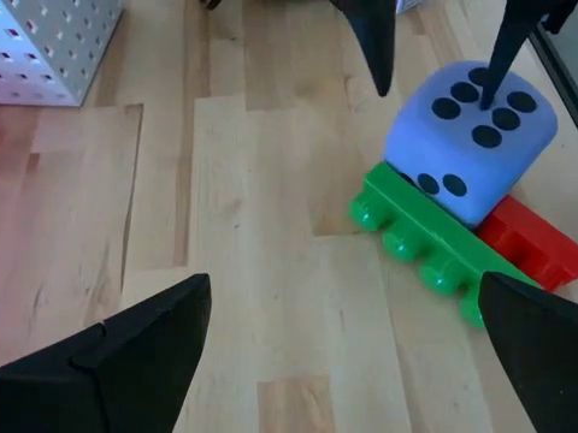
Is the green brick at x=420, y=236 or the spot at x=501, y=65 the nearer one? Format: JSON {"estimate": "spot at x=501, y=65"}
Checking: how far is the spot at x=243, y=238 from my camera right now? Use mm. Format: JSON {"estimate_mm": 280}
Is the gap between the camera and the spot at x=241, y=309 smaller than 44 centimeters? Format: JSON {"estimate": true}
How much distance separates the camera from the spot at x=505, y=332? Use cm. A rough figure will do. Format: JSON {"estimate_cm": 9}
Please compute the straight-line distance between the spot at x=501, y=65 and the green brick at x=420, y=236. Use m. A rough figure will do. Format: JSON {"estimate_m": 0.11}
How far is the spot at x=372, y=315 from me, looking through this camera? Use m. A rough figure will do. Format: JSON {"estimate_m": 0.25}
